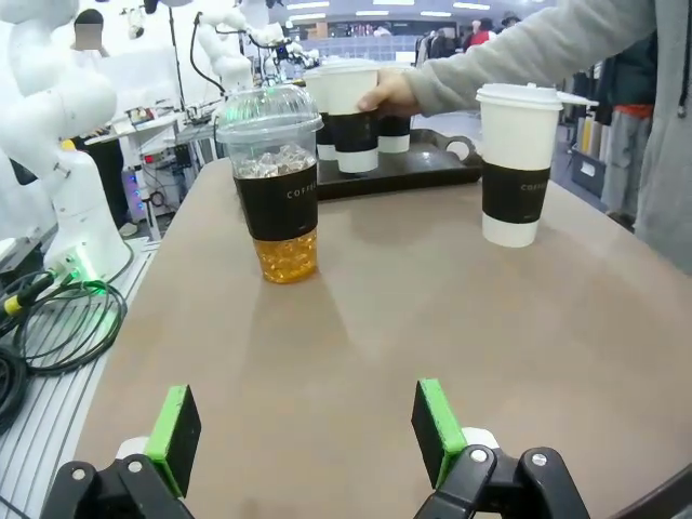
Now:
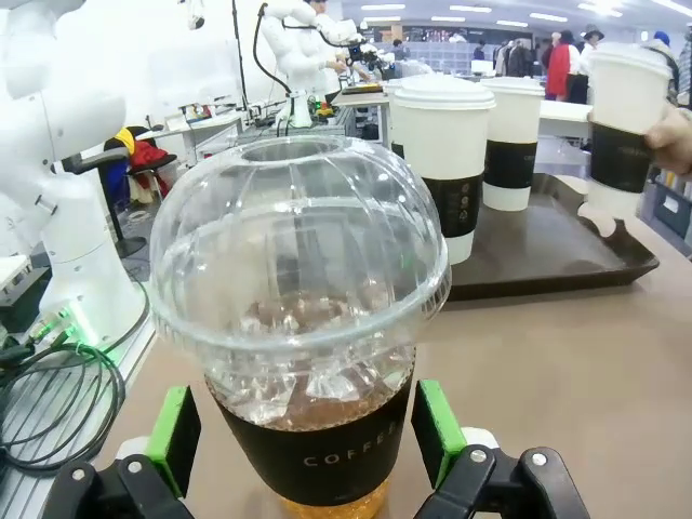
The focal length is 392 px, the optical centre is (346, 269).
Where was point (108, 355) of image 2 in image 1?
[109, 284]
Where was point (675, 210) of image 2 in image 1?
[592, 174]
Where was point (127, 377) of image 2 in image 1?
[126, 297]
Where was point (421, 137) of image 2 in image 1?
[323, 100]
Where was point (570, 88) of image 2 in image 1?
hidden
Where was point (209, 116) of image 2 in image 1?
[151, 118]
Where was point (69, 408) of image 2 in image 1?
[81, 325]
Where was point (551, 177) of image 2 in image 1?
[430, 131]
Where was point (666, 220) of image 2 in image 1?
[584, 183]
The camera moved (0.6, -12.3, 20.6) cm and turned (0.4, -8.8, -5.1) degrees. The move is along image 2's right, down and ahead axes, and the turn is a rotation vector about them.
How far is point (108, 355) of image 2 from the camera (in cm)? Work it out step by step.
Same point in image 1: (109, 284)
Lens distortion: too large to triangulate
Estimated depth ≈ 49.3 cm
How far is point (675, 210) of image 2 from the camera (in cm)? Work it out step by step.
Same point in image 1: (592, 174)
Lens distortion: too large to triangulate
Estimated depth ≈ 226.1 cm
